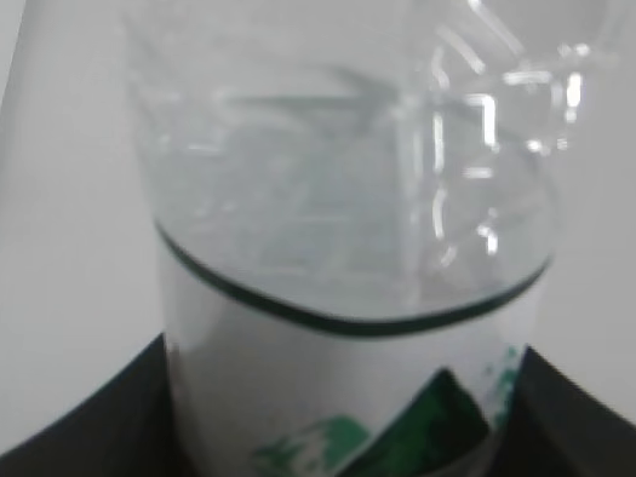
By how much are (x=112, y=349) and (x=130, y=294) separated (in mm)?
40

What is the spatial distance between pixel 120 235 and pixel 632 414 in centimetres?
38.0

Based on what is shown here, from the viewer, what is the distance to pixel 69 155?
0.486 metres

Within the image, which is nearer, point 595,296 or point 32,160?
point 595,296

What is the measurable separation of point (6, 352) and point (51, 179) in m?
0.134

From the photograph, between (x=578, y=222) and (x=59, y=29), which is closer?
(x=578, y=222)

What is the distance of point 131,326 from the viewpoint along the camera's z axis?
439 millimetres

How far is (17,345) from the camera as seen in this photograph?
0.442 m

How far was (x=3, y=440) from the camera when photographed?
1.389ft

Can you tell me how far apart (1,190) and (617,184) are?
47.0cm

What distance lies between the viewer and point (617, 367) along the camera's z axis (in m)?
0.397

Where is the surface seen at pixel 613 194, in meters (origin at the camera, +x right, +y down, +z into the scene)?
(0.214, -0.032, 0.426)

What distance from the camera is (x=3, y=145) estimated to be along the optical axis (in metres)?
0.492

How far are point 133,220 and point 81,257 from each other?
46 millimetres

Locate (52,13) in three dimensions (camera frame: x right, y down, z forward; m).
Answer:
(-0.235, -0.200, 0.530)

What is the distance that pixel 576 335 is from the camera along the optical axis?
0.404m

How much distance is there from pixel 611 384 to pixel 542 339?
1.98 inches

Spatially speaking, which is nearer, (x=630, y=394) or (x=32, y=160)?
(x=630, y=394)

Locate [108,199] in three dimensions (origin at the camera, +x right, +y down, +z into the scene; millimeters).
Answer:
(-163, -31, 470)

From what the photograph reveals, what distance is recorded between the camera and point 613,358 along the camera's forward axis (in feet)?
1.308

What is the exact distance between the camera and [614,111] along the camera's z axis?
441mm
